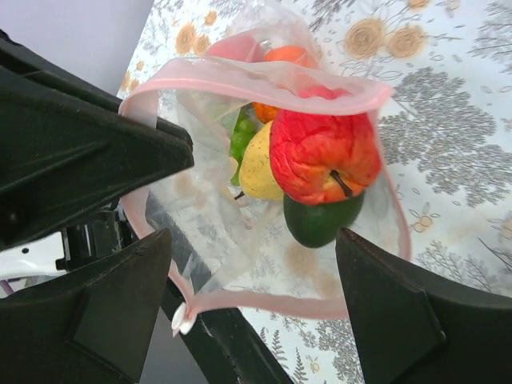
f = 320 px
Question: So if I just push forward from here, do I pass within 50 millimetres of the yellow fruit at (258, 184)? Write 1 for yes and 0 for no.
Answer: 0

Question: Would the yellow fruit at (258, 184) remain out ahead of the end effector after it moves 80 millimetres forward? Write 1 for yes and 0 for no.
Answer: 1

